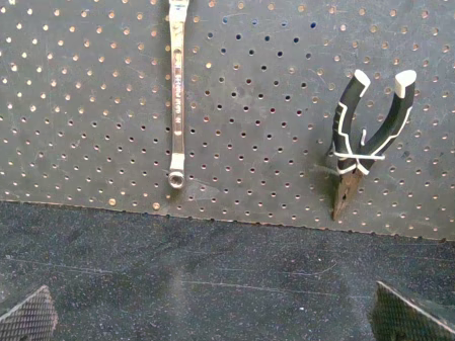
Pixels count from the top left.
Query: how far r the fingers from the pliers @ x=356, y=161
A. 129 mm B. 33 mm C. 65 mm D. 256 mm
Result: D
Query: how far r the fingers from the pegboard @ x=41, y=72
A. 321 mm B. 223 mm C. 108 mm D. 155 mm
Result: A
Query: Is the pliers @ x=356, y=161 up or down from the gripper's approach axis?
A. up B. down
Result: B
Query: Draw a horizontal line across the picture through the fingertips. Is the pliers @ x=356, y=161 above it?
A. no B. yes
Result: B
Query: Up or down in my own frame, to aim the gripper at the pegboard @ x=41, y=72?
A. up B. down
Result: A
